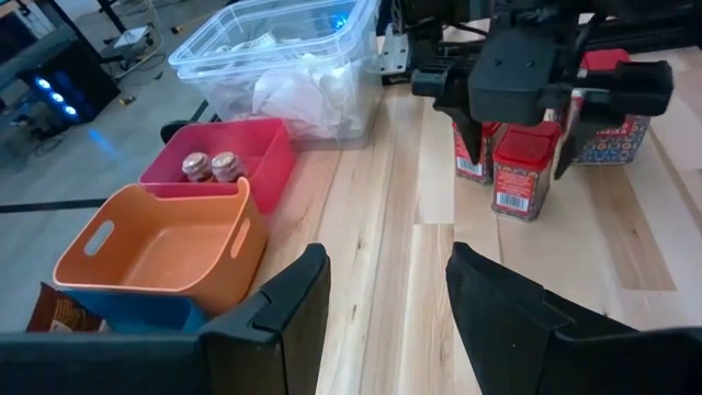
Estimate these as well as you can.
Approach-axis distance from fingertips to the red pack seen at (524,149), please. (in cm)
roughly 22.7 cm
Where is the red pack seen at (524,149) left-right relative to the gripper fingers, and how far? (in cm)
right 14.7 cm
